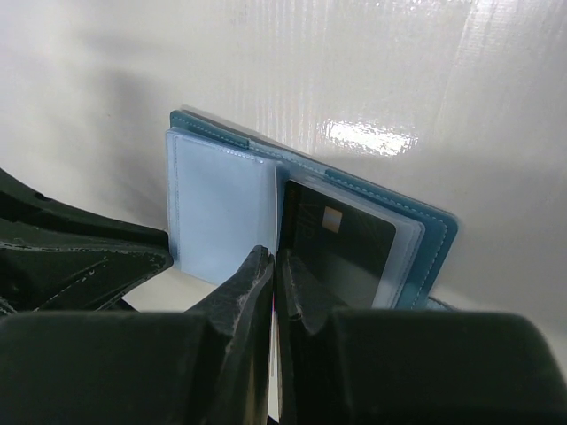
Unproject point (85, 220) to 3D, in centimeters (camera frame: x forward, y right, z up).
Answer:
(20.9, -11.8, -0.6)

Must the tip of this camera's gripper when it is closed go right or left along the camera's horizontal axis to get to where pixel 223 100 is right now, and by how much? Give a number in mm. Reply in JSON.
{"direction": "left", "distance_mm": 27}

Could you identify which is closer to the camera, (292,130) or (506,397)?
(506,397)

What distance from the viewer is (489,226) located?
0.415 feet

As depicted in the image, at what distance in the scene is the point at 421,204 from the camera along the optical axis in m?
0.137

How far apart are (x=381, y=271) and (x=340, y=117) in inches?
2.75

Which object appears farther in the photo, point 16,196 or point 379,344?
point 16,196

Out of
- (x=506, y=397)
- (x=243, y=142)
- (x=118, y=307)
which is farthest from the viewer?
(x=118, y=307)

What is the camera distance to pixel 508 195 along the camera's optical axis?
0.119 metres

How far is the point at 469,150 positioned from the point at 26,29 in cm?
32.9

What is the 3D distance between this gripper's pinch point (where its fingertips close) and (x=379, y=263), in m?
0.047

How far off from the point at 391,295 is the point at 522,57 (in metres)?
0.103

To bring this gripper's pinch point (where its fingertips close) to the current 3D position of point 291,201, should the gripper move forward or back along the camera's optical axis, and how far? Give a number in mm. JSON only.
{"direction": "forward", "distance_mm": 21}

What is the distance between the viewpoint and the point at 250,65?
160mm

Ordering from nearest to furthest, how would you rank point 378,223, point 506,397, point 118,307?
point 506,397 < point 378,223 < point 118,307

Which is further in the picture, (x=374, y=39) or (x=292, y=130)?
(x=292, y=130)

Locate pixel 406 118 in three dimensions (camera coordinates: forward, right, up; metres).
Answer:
(0.129, 0.046, 0.034)

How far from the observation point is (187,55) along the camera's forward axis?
18.1 cm

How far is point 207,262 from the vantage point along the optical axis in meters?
0.217

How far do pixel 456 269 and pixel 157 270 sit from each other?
6.66 inches

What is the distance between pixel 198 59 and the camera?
0.177 meters

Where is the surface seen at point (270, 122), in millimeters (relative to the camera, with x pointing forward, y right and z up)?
(166, -5, 42)

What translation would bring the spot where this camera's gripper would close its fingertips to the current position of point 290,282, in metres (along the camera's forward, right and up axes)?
(-0.052, 0.005, -0.002)

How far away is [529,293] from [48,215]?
0.240 metres

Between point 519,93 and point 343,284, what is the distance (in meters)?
0.106

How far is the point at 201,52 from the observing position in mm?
174

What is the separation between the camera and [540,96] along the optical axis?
0.104m
